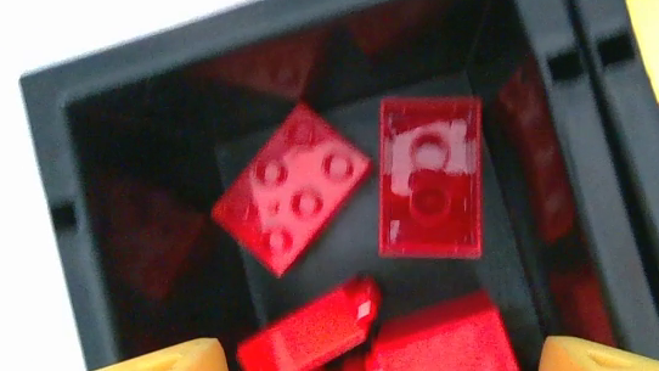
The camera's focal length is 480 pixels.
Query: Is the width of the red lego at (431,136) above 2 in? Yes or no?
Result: no
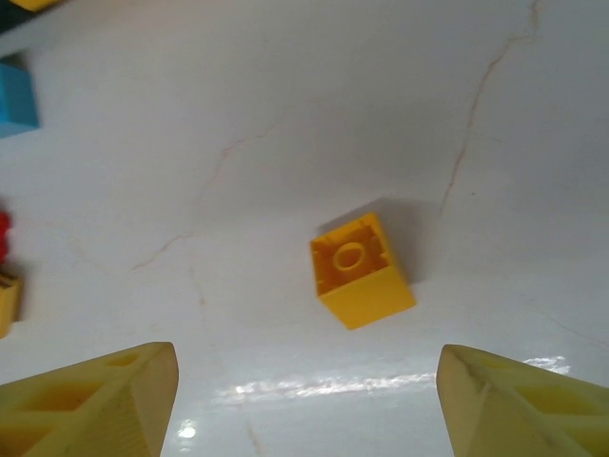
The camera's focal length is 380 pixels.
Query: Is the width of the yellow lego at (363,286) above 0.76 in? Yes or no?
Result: yes
